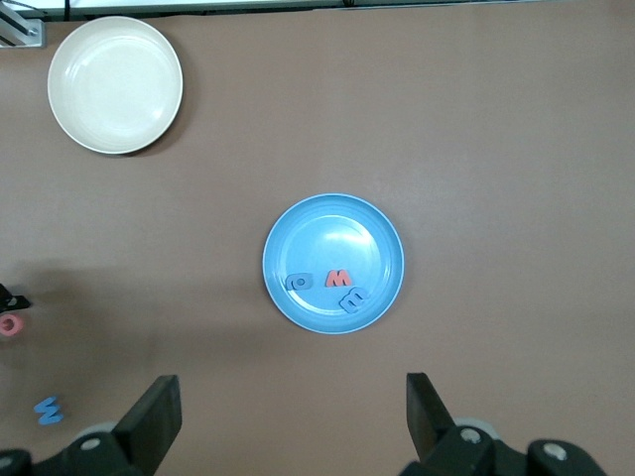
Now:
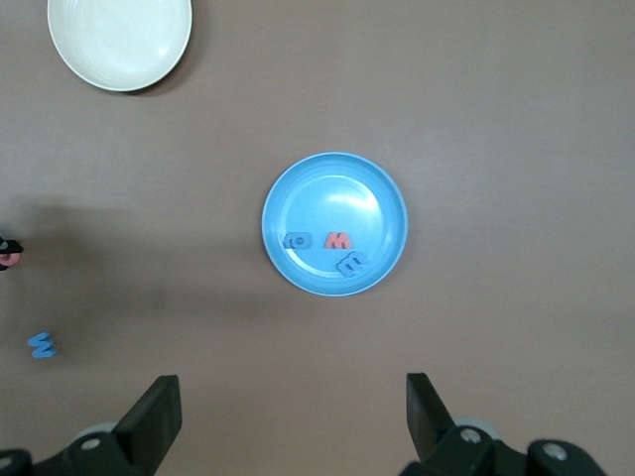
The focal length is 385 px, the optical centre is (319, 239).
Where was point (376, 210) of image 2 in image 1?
[372, 245]
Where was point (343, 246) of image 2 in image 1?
[344, 283]
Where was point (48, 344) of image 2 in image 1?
[55, 409]
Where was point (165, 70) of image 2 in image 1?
[160, 131]
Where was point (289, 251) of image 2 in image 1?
[291, 293]
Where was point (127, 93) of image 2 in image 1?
[125, 155]
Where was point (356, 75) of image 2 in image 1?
[341, 120]
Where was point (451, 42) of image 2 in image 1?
[427, 82]
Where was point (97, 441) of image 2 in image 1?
on the gripper
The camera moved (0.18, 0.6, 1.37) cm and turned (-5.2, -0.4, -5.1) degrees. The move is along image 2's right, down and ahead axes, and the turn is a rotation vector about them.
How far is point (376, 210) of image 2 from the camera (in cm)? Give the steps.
In image 1: (372, 245)
Lens distortion: small
Corrected for the turn = (372, 245) rotated by (5.2, 0.4, 5.1) degrees = (376, 215)
Disparity in y = 215 - 210 = 5 px, too small to triangulate
Depth by eye ~ 54.1 cm
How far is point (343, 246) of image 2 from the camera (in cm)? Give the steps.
In image 1: (344, 283)
Lens distortion: small
Corrected for the turn = (344, 283) rotated by (5.2, 0.4, 5.1) degrees = (344, 250)
Disparity in y = 250 - 246 = 4 px, too small to triangulate
Depth by eye ~ 54.5 cm
